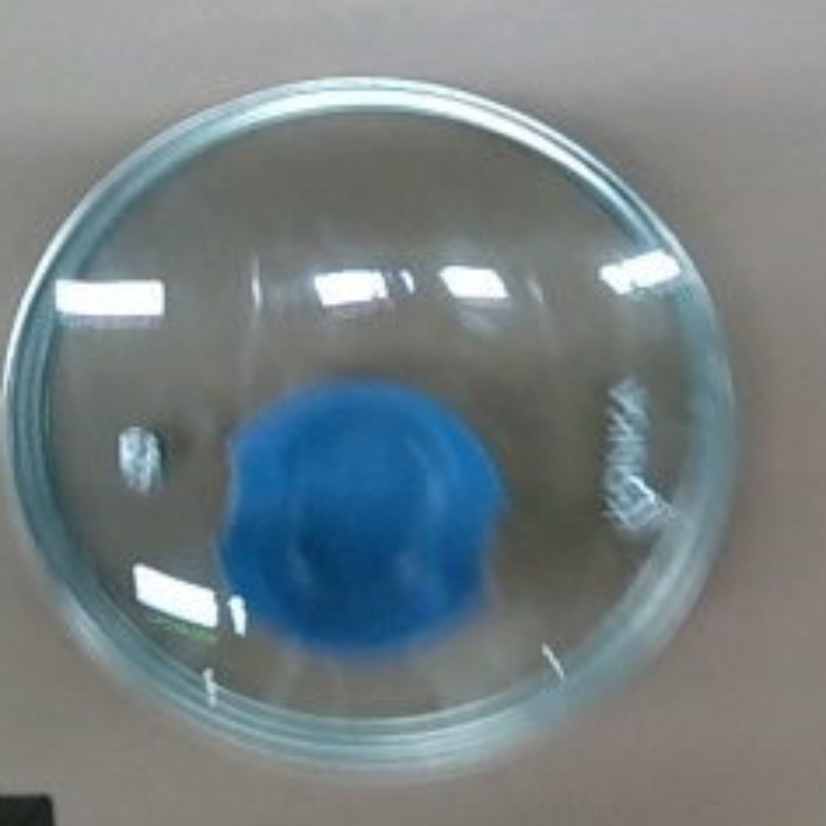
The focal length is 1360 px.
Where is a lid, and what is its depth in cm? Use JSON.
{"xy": [372, 397], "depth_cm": 28.2}
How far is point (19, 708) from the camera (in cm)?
34.5
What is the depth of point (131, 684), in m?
0.339
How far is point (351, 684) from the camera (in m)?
0.343
